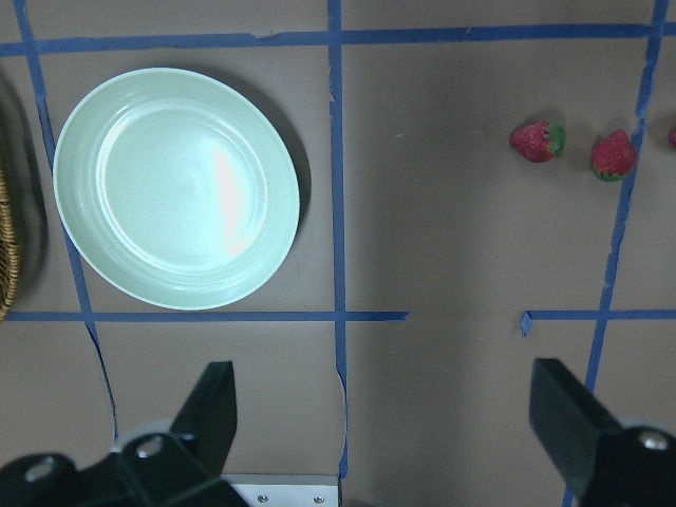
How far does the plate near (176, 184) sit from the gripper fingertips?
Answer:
I estimate 31.0cm.
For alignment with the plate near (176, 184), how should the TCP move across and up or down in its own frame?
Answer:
Shift 15.9cm to the left and 4.1cm up.
